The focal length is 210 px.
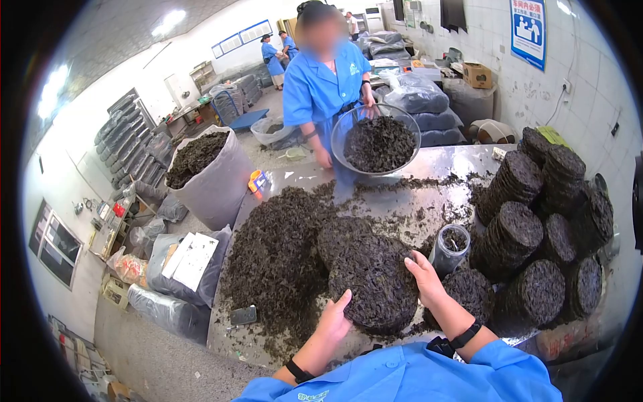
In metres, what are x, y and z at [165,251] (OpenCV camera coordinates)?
(-1.101, 0.324, 0.959)

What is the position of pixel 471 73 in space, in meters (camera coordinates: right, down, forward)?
(1.329, -1.252, 1.389)

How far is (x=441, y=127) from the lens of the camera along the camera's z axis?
62.60 inches

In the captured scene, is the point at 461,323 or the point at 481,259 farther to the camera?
the point at 481,259

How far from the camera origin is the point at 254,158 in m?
2.708

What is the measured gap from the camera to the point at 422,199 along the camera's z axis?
0.936m

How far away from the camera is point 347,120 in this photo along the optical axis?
1.055 m

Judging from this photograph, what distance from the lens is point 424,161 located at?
1.091 meters

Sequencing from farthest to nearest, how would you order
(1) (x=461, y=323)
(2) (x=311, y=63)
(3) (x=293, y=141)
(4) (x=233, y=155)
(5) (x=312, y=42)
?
1. (3) (x=293, y=141)
2. (4) (x=233, y=155)
3. (2) (x=311, y=63)
4. (5) (x=312, y=42)
5. (1) (x=461, y=323)

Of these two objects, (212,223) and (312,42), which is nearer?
(312,42)

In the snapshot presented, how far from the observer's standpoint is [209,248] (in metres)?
0.896

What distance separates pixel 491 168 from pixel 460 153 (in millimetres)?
224

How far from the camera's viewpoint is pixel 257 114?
3507 millimetres

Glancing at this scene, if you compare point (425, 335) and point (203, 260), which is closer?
point (425, 335)

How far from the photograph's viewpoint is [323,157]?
45.37 inches

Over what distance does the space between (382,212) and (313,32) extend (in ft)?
2.965

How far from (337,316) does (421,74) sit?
2.235 metres

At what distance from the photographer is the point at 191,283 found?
2.540ft

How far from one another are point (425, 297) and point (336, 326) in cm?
19.0

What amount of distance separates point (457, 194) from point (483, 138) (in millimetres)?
914

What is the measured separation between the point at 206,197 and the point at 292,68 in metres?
0.864

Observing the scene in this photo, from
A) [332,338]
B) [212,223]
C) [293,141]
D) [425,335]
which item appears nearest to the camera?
[332,338]

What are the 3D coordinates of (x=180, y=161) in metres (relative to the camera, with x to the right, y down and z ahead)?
(-0.999, -0.258, 1.026)
